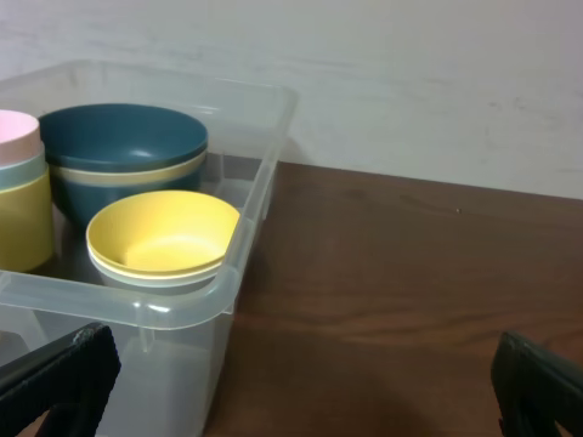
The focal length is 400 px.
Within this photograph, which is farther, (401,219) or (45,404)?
(401,219)

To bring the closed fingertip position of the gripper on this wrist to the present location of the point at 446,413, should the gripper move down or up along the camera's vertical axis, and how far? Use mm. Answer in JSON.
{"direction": "down", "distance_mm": 103}

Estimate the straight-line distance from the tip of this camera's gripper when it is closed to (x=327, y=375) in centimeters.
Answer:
21.6

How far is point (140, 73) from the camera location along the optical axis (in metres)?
0.47

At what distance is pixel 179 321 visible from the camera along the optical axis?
0.16 m

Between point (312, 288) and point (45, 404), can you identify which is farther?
point (312, 288)

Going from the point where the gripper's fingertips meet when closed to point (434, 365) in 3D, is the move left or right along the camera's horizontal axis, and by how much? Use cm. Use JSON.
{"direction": "right", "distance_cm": 11.2}

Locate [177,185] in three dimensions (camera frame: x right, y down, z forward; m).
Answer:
(-0.104, -0.031, 0.363)

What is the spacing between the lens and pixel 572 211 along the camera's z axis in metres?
0.59

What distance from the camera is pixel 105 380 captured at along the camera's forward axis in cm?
9.3

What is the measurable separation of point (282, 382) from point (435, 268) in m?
0.23

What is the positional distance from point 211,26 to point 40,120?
0.23m

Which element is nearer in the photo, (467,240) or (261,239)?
(261,239)

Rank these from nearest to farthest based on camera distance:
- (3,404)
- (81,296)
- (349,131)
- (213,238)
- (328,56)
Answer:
(3,404)
(81,296)
(213,238)
(328,56)
(349,131)

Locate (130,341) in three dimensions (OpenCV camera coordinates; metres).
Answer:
(-0.074, 0.057, 0.182)

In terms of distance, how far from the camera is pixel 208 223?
353mm

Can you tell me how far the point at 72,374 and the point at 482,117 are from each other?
2.041ft

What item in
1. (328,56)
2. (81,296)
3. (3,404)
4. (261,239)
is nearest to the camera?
(3,404)

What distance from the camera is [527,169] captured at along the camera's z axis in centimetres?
61.7

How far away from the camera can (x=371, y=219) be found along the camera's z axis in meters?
0.50

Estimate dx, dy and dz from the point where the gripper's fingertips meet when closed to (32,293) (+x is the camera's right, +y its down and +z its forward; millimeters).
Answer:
(-109, -3, 70)

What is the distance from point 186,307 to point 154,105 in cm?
39.1

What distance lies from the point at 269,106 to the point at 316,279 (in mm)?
222

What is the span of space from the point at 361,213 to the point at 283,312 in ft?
0.70

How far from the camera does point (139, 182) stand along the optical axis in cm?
33.8

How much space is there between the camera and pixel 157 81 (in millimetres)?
474

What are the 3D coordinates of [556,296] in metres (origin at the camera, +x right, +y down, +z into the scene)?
(0.277, 0.082, 0.404)
